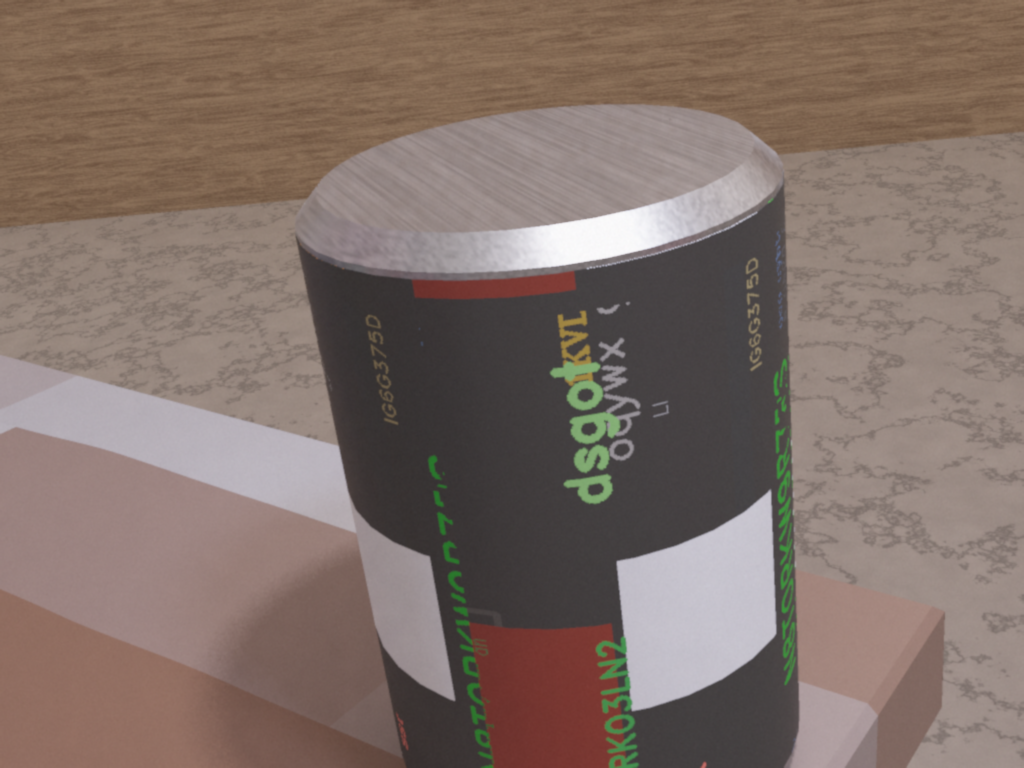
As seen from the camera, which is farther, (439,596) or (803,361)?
(803,361)

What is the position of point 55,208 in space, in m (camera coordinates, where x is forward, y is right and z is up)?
(3.692, -1.361, 0.523)

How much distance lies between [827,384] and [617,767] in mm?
2018

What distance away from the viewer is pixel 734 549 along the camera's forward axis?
7.21 inches

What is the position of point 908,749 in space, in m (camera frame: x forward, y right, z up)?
(0.251, 0.080, -0.074)

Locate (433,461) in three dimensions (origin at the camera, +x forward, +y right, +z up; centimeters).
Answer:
(17.3, -1.1, -1.1)

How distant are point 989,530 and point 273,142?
96.60 inches

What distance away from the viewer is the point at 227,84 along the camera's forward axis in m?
3.482

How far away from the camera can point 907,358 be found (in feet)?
7.186

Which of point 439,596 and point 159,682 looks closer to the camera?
point 439,596

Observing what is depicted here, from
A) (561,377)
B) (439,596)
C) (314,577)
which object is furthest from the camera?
(314,577)

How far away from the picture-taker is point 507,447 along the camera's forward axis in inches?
6.59

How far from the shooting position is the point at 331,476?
0.337 m

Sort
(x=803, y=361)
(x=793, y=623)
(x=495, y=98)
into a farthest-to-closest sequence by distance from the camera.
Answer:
(x=495, y=98)
(x=803, y=361)
(x=793, y=623)

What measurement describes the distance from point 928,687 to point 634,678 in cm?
10.0

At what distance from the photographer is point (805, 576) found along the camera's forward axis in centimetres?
26.9

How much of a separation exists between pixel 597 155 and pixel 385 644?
0.286 feet

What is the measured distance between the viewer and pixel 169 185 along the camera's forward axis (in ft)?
11.904

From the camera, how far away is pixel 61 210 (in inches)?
145.39

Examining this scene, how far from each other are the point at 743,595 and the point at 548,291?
6.2 centimetres

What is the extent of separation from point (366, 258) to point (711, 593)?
0.232 feet

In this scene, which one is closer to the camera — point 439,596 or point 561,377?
point 561,377

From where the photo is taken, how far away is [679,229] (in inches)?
6.28
